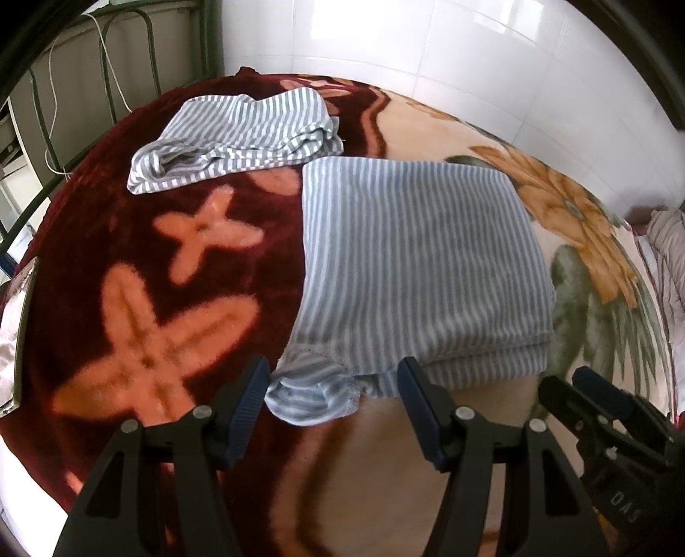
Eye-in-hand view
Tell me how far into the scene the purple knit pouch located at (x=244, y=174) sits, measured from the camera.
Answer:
I don't see the purple knit pouch anywhere in the frame.
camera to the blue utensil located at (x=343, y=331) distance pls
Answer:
I can't find the blue utensil in this picture.
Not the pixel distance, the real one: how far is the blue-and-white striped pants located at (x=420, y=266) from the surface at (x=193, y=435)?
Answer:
It's about 161 mm.
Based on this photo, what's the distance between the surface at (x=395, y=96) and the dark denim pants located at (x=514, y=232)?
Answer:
I don't see the dark denim pants anywhere in the frame.
